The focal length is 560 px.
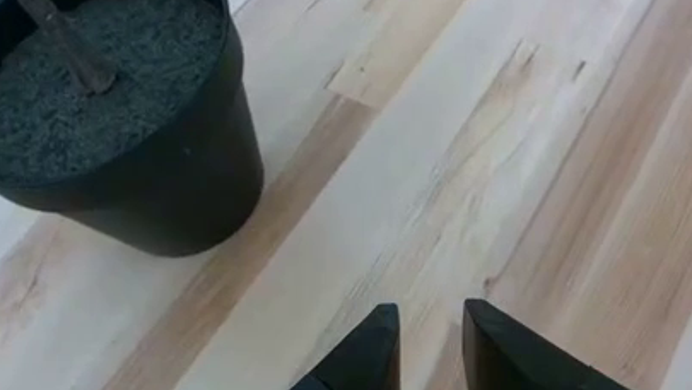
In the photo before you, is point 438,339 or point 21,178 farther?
point 438,339

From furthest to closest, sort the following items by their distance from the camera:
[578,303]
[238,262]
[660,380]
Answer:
[238,262] → [578,303] → [660,380]

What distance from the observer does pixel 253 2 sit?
1.223 feet

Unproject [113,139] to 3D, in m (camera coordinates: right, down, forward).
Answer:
(-0.088, -0.021, 0.216)

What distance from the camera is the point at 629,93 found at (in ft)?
0.928

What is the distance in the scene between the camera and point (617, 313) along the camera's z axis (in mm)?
226

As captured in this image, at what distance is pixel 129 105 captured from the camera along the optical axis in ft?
0.735

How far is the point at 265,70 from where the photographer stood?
0.339 metres

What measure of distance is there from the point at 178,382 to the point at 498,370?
0.203 metres

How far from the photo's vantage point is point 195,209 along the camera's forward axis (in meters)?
0.242

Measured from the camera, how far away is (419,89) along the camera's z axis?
1.016ft

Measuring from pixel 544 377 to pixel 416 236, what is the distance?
7.64 inches

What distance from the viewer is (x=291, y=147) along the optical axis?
0.305m

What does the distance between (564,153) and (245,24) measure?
0.703 ft

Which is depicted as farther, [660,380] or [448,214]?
[448,214]

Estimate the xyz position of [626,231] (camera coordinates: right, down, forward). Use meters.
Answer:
(0.128, 0.017, 0.244)

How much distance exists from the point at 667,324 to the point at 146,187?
0.704ft

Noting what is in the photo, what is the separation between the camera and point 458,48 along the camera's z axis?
0.320 meters

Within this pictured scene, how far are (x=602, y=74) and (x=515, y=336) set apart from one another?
0.250 meters

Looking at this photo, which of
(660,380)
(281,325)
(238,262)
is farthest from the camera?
(238,262)

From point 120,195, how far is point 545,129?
0.202 metres

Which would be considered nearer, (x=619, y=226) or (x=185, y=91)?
(x=185, y=91)

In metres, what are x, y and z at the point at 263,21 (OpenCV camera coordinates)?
(-0.051, -0.110, 0.362)
